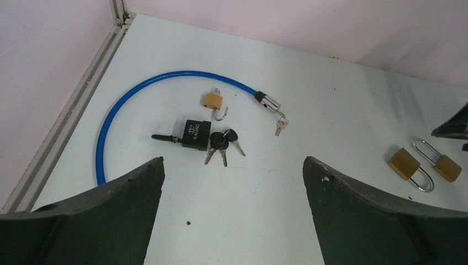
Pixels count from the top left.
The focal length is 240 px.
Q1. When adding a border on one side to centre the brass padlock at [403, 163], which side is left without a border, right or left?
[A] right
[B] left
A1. [B]

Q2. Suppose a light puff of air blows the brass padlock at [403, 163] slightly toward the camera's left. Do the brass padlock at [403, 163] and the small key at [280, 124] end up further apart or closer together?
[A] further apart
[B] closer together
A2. [B]

